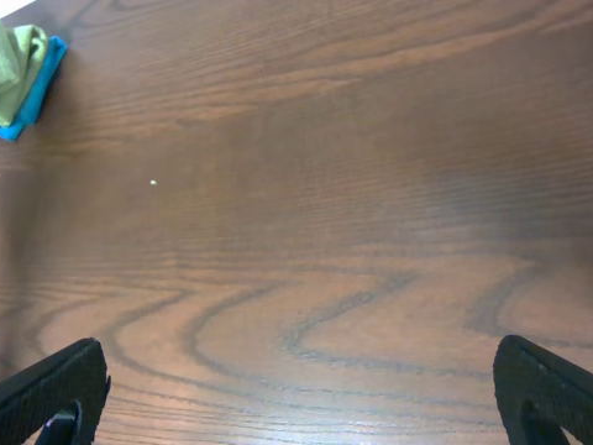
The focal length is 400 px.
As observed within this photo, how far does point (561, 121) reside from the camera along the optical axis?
282 millimetres

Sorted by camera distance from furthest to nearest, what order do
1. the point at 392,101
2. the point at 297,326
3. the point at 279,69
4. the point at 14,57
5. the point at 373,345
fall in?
the point at 14,57
the point at 279,69
the point at 392,101
the point at 297,326
the point at 373,345

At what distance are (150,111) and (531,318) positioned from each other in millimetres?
429

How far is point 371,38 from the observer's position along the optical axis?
1.216ft

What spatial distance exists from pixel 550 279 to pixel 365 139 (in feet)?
0.57

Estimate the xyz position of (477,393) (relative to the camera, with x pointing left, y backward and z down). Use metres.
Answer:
(-0.115, -0.254, 0.109)

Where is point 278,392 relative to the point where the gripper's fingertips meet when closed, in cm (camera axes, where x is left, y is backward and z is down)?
(1.3, -21.0, 9.5)

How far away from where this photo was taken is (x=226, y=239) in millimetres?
368

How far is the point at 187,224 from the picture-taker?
39.2 cm

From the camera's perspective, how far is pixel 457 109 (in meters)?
0.32

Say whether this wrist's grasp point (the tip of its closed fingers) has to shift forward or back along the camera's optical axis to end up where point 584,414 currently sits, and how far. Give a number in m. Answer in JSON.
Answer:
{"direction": "back", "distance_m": 0.031}

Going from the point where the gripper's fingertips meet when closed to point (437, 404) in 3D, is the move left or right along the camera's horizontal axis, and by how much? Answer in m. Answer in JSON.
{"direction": "right", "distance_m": 0.093}

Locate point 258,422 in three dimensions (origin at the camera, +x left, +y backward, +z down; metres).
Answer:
(0.029, -0.305, 0.152)

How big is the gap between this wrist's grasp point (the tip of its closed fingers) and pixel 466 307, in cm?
21.2

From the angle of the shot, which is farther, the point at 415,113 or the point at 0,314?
the point at 0,314

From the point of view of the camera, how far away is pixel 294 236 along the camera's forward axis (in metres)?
0.34

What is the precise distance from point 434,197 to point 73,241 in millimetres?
390

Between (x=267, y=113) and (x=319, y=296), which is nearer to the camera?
(x=319, y=296)

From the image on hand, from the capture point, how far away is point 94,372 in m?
0.09

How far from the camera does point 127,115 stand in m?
0.48

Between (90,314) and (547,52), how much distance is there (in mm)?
472

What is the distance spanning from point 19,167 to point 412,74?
1.715ft

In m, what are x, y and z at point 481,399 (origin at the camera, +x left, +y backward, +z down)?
(-0.116, -0.252, 0.112)

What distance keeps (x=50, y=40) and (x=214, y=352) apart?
0.52 m

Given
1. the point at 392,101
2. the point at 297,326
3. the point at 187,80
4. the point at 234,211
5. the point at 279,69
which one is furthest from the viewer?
the point at 187,80

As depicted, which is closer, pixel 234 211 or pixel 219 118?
pixel 234 211

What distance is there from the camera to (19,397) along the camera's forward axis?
2.76 inches
